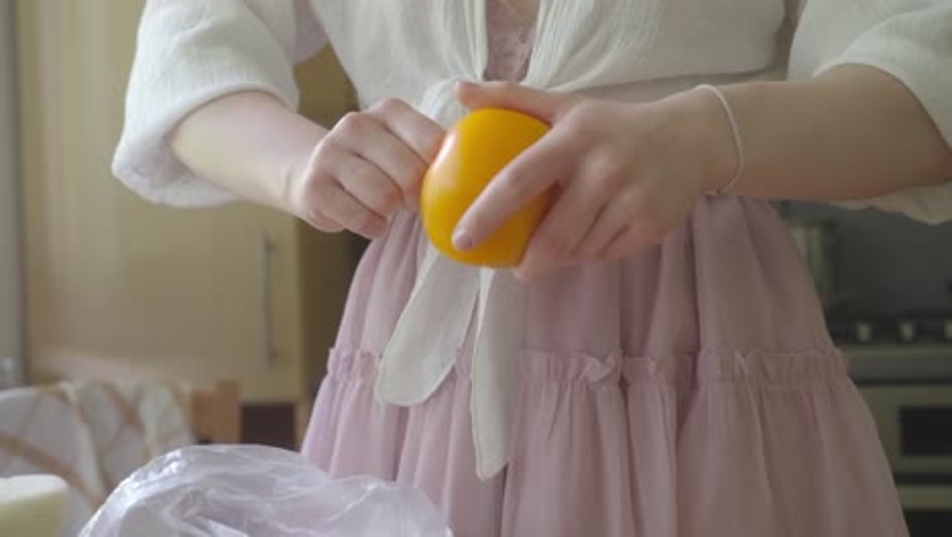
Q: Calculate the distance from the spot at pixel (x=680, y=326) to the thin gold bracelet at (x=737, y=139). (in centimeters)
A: About 16.6 cm, straight-line.
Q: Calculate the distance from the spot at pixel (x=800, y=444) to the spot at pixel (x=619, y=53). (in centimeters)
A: About 27.6 cm, straight-line.
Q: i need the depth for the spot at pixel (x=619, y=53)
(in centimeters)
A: The camera is 106.5 cm from the spot at pixel (x=619, y=53).
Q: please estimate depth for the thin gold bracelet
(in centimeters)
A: I'd say 94.1 cm.
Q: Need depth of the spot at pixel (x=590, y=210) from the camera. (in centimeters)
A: Somewhere near 89.0 cm.
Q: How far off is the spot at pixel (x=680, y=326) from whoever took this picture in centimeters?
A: The depth is 106.3 cm.
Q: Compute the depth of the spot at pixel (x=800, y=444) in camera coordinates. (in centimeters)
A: Depth: 104.9 cm.
